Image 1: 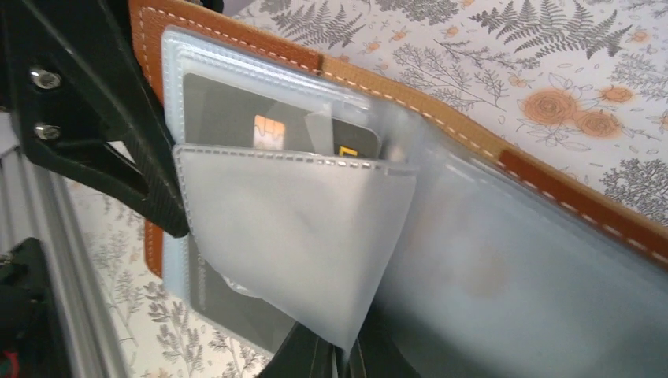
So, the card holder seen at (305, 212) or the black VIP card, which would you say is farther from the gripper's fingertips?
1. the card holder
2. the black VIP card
2
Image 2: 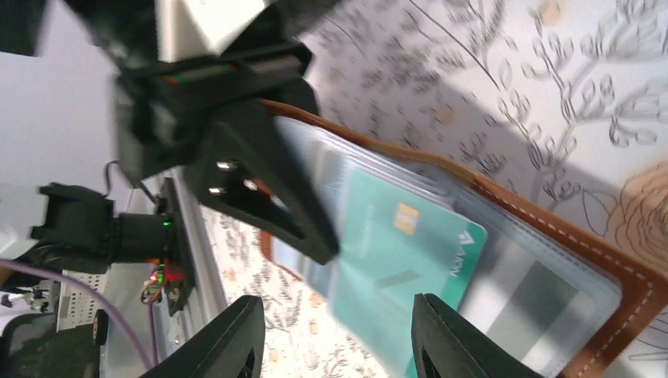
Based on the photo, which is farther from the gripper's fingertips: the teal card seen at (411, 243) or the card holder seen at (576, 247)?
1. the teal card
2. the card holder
2
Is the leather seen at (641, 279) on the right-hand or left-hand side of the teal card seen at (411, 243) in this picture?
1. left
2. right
2
